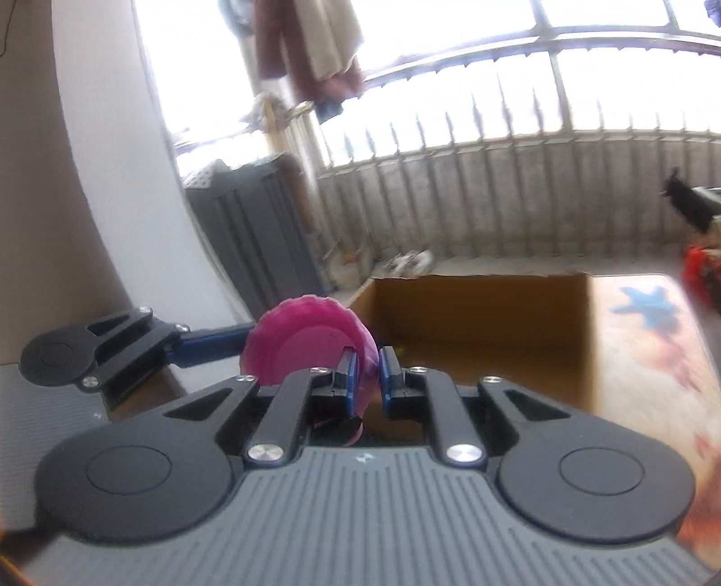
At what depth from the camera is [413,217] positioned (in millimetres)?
1866

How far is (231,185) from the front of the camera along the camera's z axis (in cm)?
113.6

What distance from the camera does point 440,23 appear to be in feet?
4.06

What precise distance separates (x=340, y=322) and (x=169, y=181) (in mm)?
1019

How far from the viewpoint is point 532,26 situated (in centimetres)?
103.8

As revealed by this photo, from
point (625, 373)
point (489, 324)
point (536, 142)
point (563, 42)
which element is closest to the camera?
point (625, 373)

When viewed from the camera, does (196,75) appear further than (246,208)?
Yes

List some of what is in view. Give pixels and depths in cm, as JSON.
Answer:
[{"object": "table", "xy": [645, 325], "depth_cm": 35.1}, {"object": "open cardboard box", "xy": [487, 325], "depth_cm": 43.3}]

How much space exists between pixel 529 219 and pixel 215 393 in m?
1.72

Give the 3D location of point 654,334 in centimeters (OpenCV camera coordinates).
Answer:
(38.5, 6.9, 32.7)

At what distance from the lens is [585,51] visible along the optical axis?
95.3 centimetres

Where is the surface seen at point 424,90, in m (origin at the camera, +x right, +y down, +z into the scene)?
(0.280, -0.949, 1.452)

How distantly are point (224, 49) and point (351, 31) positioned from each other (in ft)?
3.52

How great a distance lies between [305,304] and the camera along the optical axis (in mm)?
164

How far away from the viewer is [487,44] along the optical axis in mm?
1153

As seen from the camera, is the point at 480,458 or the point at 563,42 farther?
the point at 563,42

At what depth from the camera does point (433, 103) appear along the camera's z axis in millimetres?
1473

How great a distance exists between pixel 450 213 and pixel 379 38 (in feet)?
3.38
